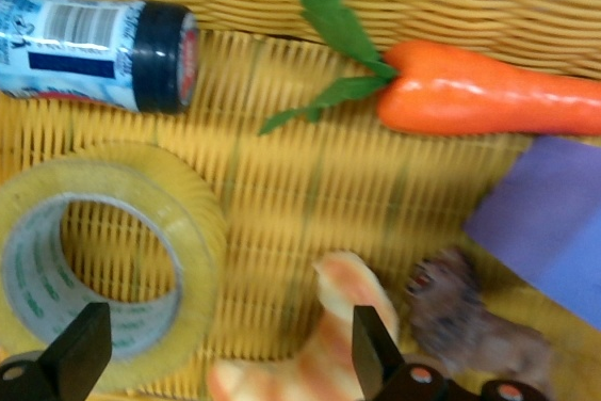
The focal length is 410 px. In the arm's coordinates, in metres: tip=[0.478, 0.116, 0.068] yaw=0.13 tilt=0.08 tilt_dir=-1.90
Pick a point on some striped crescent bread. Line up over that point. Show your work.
Striped crescent bread: at (320, 355)
Spot straight below the gripper: (246, 251)
Gap right in the picture ≈ 0.039 m
Gap up in the picture ≈ -0.047 m
Picture right, in the arm's axes = (cos(yaw), sin(yaw)) = (cos(0.13), sin(0.13)) = (0.992, 0.130)
Picture up, in the arm's axes = (-sin(yaw), cos(yaw)) = (-0.130, 0.992)
Move = gap right * picture right + gap up * picture up = 0.039 * (0.992, 0.130) + (-0.047) * (-0.130, 0.992) = (0.045, -0.042) m
New position = tip + move = (0.478, 0.116) + (0.045, -0.042) = (0.523, 0.074) m
Length of the move = sqrt(0.045^2 + (-0.042)^2) = 0.062 m
Lined up before the move (within 0.02 m)? 0.062 >= 0.02, so no
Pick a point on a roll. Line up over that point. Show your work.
Roll: at (95, 265)
Spot straight below the gripper: (246, 251)
Gap right in the picture ≈ -0.087 m
Gap up in the picture ≈ -0.011 m
Picture right, in the arm's axes = (cos(yaw), sin(yaw)) = (cos(0.13), sin(0.13)) = (0.992, 0.130)
Picture up, in the arm's axes = (-sin(yaw), cos(yaw)) = (-0.130, 0.992)
Move = gap right * picture right + gap up * picture up = -0.087 * (0.992, 0.130) + (-0.011) * (-0.130, 0.992) = (-0.085, -0.022) m
New position = tip + move = (0.478, 0.116) + (-0.085, -0.022) = (0.393, 0.094) m
Length of the move = sqrt((-0.085)^2 + (-0.022)^2) = 0.088 m
Lined up before the move (within 0.02 m)? 0.088 >= 0.02, so no
